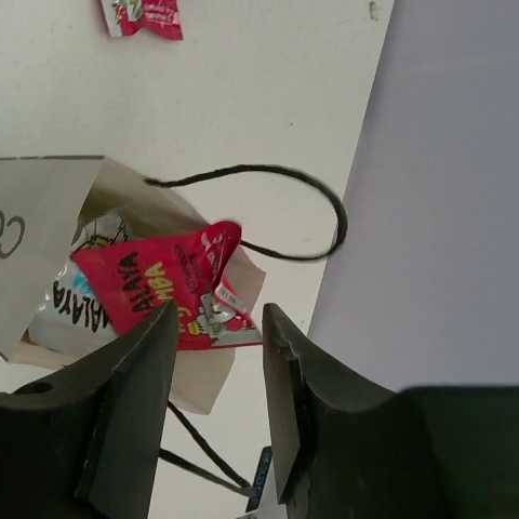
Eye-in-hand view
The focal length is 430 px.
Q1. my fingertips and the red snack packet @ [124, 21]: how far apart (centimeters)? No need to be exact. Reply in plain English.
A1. Right now, the red snack packet @ [124, 21] is 35 centimetres from the gripper tips.

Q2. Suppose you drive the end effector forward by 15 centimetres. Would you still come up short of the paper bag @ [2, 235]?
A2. no

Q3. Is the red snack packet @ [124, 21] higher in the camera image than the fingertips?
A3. Yes.

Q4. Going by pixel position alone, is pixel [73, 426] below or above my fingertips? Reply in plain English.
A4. Pixel [73, 426] appears below the fingertips in the shot.

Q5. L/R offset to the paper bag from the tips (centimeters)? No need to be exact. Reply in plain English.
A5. The side-to-side move that centers the gripper on the paper bag is 12 centimetres left.

